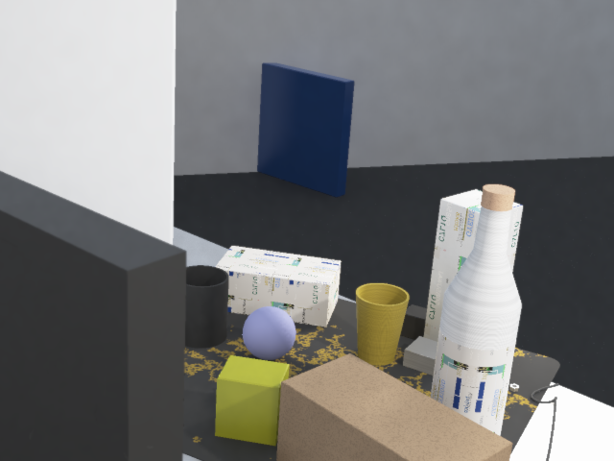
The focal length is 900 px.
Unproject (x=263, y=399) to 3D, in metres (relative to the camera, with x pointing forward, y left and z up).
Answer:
(0.937, 0.046, -0.176)

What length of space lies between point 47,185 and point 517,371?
2.110 ft

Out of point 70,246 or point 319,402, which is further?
point 319,402

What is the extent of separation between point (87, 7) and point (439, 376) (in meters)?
0.486

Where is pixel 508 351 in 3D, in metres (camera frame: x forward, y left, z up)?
(0.883, -0.198, -0.119)

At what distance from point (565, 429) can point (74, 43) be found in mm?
678

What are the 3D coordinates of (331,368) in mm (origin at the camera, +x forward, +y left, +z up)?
(928, -25, -142)

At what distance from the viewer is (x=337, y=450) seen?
85.5 cm

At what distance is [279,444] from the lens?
3.022 feet

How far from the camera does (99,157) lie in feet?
2.657

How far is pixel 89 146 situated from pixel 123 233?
1.898ft

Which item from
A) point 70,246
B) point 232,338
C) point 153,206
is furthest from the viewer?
point 232,338

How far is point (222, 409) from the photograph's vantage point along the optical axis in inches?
37.43

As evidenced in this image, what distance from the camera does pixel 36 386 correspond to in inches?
10.59

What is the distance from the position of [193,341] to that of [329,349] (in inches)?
6.92

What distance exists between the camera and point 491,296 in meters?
0.858

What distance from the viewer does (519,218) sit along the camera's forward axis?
3.667 ft

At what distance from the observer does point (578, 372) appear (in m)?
2.757

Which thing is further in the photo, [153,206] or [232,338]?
[232,338]

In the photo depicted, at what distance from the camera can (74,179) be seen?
80.9 cm

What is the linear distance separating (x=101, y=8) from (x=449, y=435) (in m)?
0.490

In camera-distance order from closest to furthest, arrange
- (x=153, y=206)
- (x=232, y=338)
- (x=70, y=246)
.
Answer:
(x=70, y=246)
(x=153, y=206)
(x=232, y=338)
